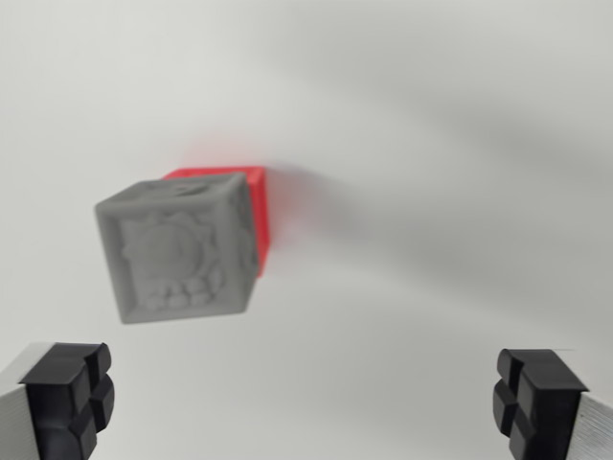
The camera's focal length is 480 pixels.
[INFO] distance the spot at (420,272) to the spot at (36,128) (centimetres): 25
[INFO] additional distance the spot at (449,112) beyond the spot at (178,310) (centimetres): 8
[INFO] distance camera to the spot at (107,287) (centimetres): 32
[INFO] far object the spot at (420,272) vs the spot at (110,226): spot at (420,272)
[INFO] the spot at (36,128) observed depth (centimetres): 29
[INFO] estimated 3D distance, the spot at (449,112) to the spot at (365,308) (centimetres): 13
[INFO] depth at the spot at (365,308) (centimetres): 32
